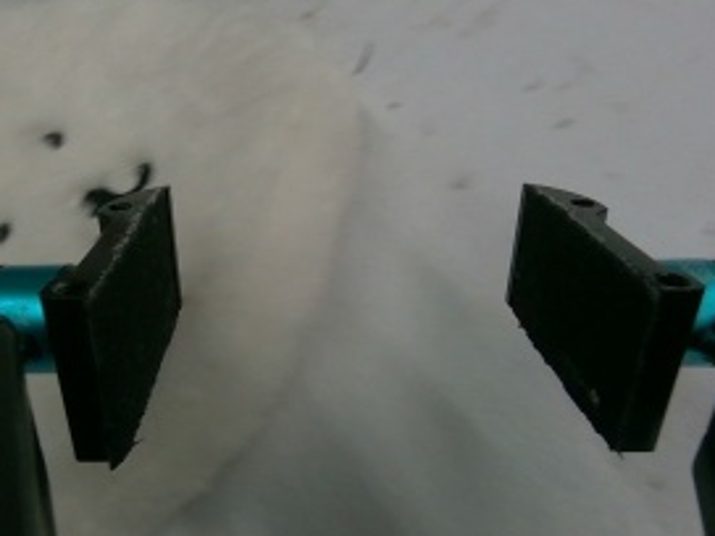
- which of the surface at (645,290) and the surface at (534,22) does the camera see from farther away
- The surface at (534,22) is more distant.
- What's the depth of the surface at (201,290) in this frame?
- Estimated at 0.135 metres.
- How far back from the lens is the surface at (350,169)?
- Around 0.149 metres.
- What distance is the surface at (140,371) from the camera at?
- Roughly 0.087 metres from the viewpoint.
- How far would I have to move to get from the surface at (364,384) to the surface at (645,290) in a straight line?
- About 0.062 metres apart.
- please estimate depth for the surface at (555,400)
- 0.119 metres.
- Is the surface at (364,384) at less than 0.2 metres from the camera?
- Yes
